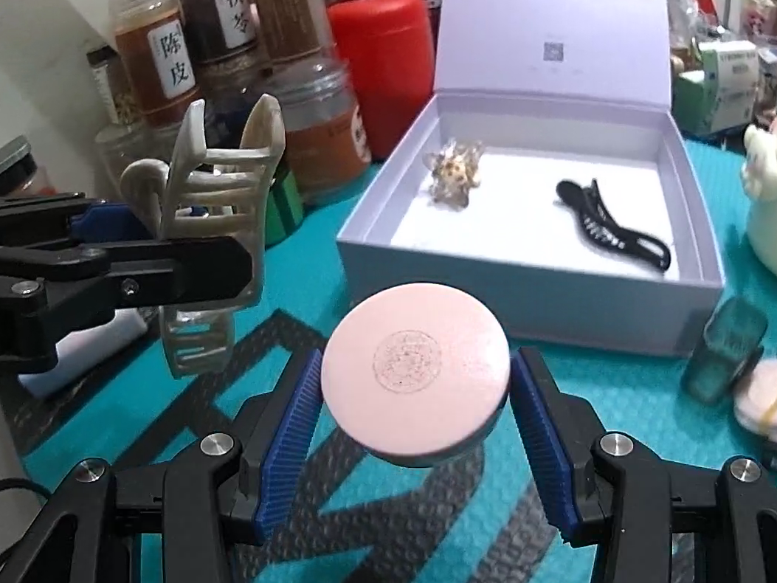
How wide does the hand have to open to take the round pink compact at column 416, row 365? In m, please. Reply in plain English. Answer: In reality, the round pink compact at column 416, row 365 is 0.048 m wide.
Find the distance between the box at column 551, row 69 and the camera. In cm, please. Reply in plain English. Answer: The box at column 551, row 69 lies at roughly 37.8 cm from the camera.
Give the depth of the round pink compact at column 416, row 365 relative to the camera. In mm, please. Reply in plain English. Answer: From where the picture was taken, the round pink compact at column 416, row 365 is about 110 mm away.
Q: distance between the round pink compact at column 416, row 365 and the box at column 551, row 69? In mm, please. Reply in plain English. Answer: The direct distance between the round pink compact at column 416, row 365 and the box at column 551, row 69 works out to 346 mm.
